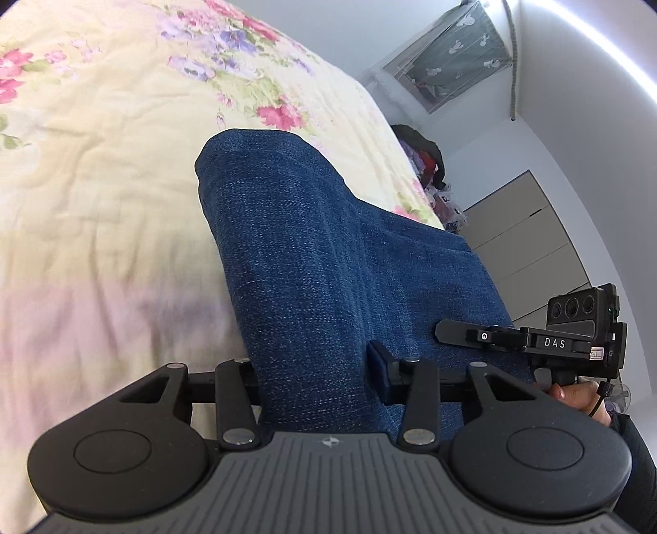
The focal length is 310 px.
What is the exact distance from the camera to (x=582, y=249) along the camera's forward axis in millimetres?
2082

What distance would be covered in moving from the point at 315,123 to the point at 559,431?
1.800ft

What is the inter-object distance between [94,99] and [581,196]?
336.5cm

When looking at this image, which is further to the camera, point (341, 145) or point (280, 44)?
point (280, 44)

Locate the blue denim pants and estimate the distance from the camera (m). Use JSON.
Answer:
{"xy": [312, 267], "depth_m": 0.118}

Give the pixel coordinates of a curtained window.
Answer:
(451, 70)

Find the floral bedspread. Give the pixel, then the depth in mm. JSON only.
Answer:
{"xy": [102, 173], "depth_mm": 201}

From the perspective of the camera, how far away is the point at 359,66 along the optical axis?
74.38 inches

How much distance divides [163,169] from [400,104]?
2.60m

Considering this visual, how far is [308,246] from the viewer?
0.12 metres

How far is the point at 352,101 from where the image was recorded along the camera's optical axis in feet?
2.42

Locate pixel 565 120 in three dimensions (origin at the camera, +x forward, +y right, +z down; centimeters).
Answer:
(182.8, 211.1, -136.0)

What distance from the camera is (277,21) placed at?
4.505 ft

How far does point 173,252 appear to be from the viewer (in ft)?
0.74

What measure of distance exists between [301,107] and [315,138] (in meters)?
0.09

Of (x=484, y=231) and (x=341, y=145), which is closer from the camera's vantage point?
(x=341, y=145)

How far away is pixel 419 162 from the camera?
2.39 m

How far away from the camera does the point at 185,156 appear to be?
0.898 feet

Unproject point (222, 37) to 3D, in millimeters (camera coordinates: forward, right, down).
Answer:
(452, -208, -472)

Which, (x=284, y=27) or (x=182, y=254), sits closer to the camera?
(x=182, y=254)
